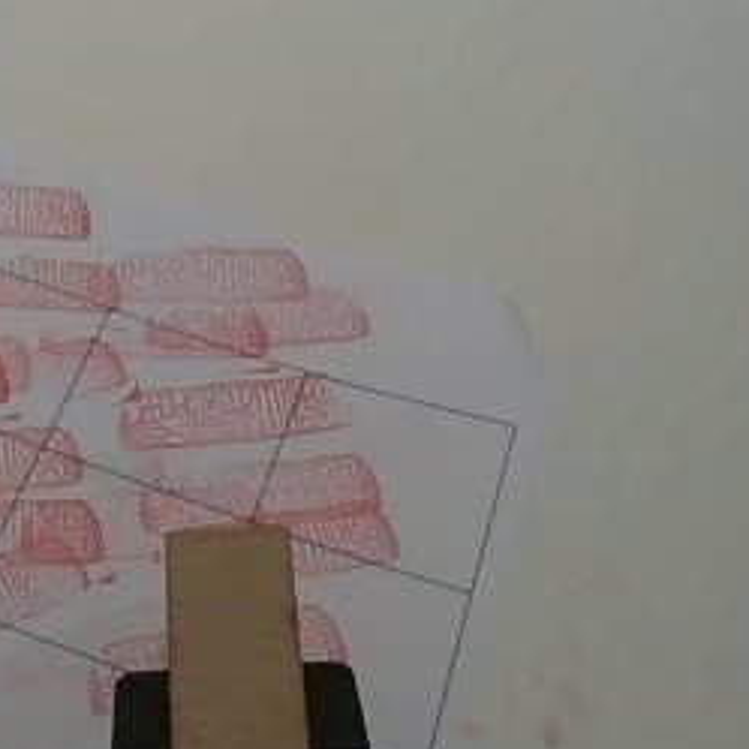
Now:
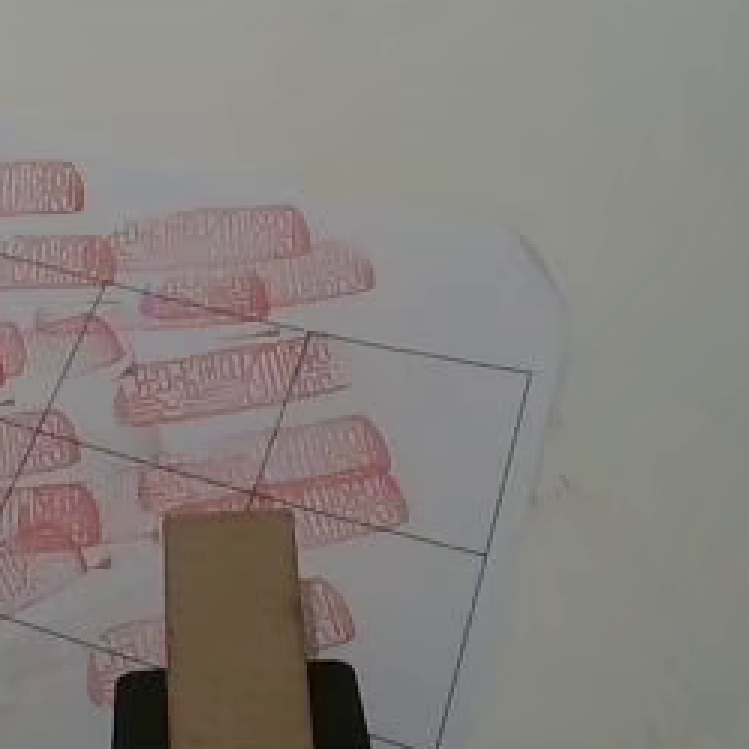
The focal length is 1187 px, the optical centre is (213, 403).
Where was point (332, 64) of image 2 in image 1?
[332, 123]
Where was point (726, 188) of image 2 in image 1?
[687, 270]
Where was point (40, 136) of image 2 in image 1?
[52, 163]
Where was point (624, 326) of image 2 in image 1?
[596, 388]
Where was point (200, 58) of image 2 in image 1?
[207, 104]
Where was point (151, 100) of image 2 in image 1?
[161, 139]
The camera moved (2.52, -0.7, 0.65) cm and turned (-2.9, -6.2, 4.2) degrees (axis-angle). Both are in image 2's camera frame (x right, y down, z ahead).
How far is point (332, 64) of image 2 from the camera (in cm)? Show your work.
Match in image 1: (332, 123)
Lens distortion: small
With the camera's turn undone = (332, 123) rotated by (2.9, 6.2, -4.2) degrees = (442, 41)
Parallax in x = 442 - 332 = 110 px
Pixels from centre = 442 - 213 = 229 px
Depth = (focal length × move right - pixels from centre × move ahead) / parallax = (1187 × 2.52 - 229 × 0.65) / 110 = (2991.24 - 148.85) / 110 = 2842.39 / 110 = 25.8 cm
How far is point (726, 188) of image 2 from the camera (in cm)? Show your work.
Match in image 1: (687, 270)
Lens distortion: small
With the camera's turn undone = (687, 270) rotated by (2.9, 6.2, -4.2) degrees = (834, 159)
Parallax in x = 834 - 726 = 108 px
Pixels from centre = 834 - 213 = 621 px
Depth = (focal length × move right - pixels from centre × move ahead) / parallax = (1187 × 2.52 - 621 × 0.65) / 108 = (2991.24 - 403.65) / 108 = 2587.59 / 108 = 24.0 cm
